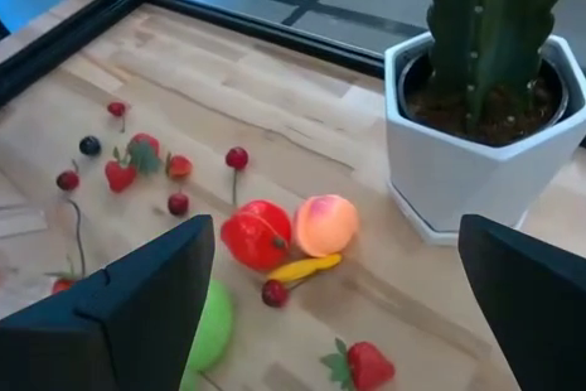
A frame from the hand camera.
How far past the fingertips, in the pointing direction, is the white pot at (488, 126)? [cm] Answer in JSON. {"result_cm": 17.1}
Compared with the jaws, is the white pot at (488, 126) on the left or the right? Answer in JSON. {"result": "right"}
